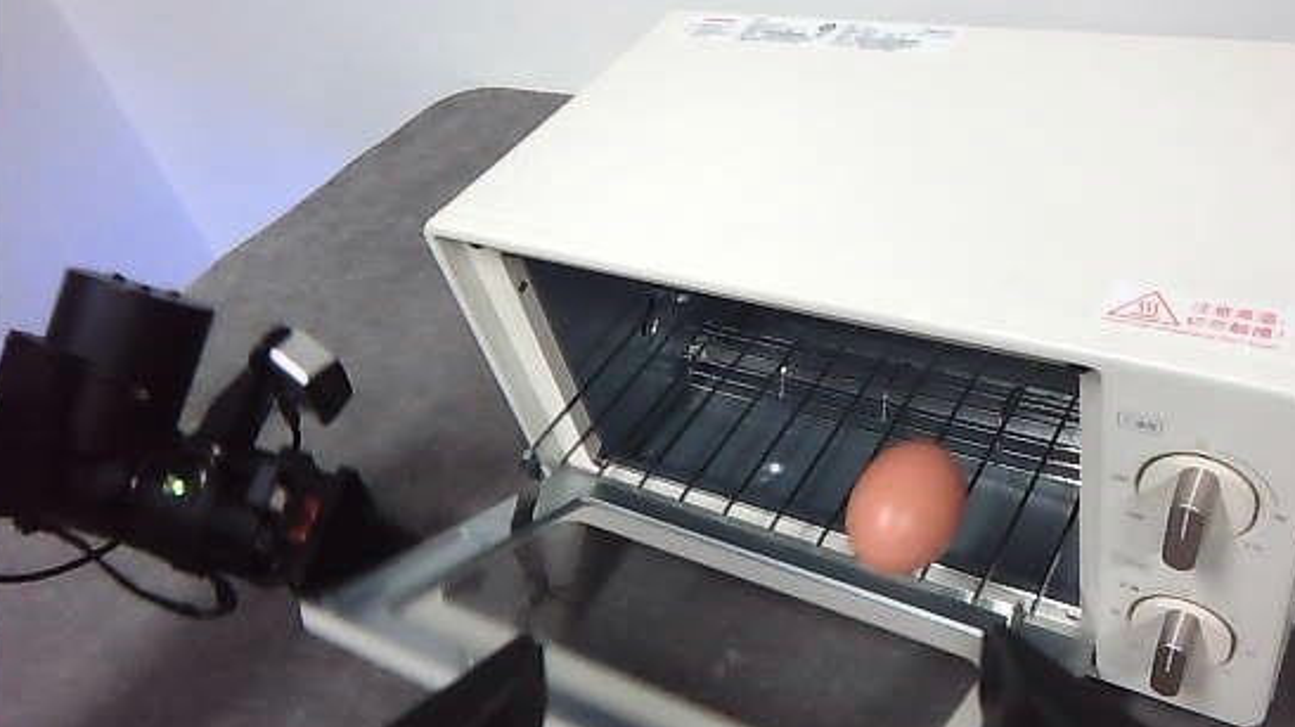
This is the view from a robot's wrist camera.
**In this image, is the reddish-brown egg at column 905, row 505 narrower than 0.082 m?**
Yes.

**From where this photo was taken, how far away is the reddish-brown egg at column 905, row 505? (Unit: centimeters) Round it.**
Depth: 43 cm.

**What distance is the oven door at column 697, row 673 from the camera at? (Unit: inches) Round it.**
It's about 20 in away.

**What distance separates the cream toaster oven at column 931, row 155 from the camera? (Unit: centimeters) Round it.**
The camera is 42 cm from the cream toaster oven at column 931, row 155.

